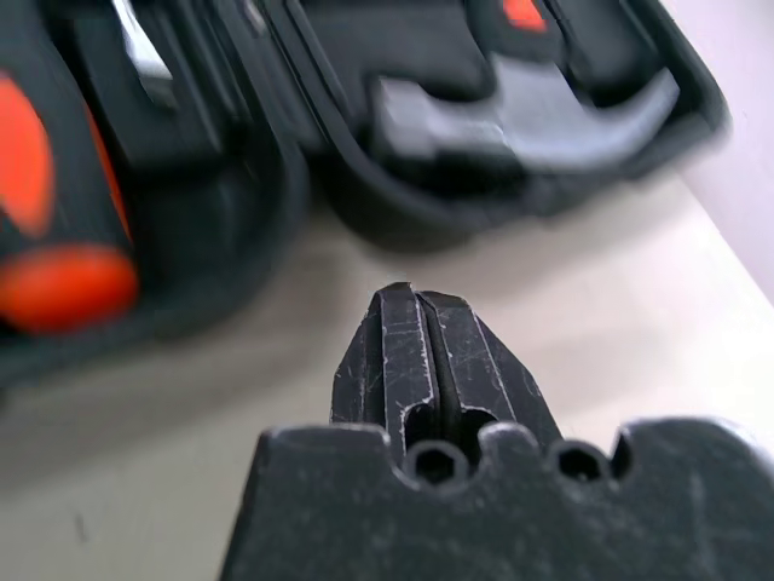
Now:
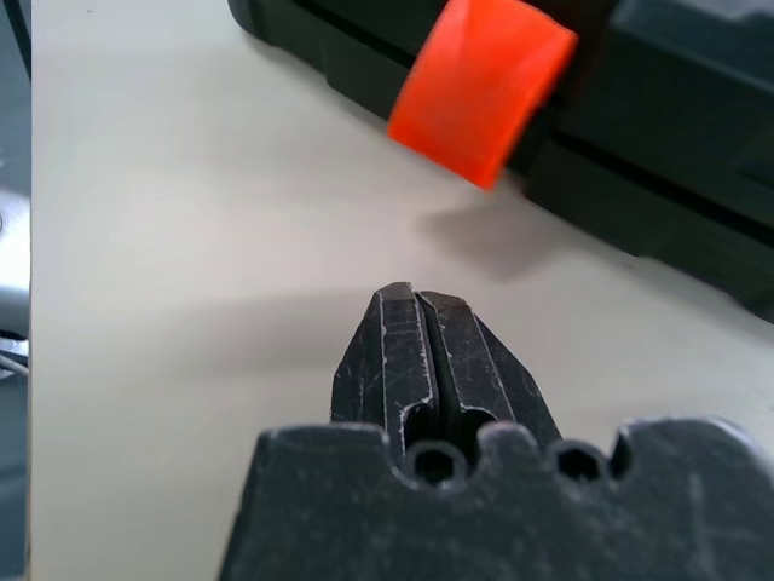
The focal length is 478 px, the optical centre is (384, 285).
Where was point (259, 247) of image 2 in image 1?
out of view
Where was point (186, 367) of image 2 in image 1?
out of view
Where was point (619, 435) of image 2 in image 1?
on the gripper
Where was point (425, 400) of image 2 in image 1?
on the gripper
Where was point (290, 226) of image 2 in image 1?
out of view
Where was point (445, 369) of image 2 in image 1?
on the gripper
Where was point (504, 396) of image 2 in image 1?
on the gripper
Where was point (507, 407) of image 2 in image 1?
on the gripper
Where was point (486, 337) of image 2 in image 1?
on the gripper
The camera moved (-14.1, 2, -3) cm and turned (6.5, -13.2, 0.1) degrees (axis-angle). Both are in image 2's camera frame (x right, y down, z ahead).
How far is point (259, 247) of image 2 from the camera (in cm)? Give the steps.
Match in image 1: out of view, so can't triangulate
Depth by eye ≈ 12.3 cm
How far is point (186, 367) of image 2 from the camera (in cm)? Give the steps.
Match in image 1: out of view, so can't triangulate
Depth by eye ≈ 10.6 cm
